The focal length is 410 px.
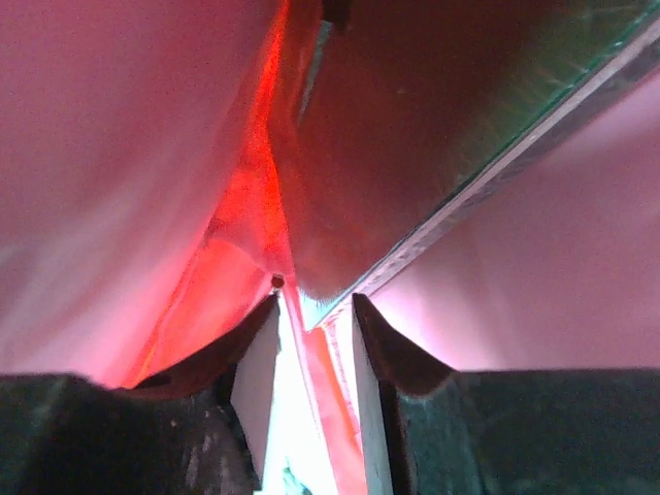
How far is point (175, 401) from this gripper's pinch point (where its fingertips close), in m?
0.103

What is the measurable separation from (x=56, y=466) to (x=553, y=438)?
0.127ft

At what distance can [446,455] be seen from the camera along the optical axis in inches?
1.31

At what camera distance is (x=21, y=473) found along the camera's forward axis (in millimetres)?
29

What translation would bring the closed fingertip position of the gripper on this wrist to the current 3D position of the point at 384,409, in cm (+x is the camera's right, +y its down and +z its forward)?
(1.1, -0.2, -10.6)

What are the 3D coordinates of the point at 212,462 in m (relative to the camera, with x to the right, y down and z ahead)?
(-0.019, 0.033, 0.062)

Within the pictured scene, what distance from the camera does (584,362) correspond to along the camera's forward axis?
5.77 inches

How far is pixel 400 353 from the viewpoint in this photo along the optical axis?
3.51 inches

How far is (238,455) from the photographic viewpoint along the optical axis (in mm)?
73

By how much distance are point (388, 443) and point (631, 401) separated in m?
0.030

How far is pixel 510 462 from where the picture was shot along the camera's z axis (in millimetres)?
29

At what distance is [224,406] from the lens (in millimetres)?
65

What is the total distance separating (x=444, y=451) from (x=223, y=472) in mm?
48

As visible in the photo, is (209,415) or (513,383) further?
(209,415)

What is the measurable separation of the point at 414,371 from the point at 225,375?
0.036 metres

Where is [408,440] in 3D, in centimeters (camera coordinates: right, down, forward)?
(0.9, 2.3, 4.8)

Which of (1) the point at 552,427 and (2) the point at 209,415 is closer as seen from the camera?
(1) the point at 552,427

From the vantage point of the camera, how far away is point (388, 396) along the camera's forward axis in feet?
0.133

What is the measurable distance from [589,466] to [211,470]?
0.055 meters

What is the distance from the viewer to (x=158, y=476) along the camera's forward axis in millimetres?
49

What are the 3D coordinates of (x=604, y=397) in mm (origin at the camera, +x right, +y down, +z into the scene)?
(22, 12, 32)

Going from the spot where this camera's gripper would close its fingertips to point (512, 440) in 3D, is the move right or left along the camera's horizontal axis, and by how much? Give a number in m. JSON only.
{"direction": "right", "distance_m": 0.019}

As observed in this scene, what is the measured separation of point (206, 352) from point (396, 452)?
0.052m
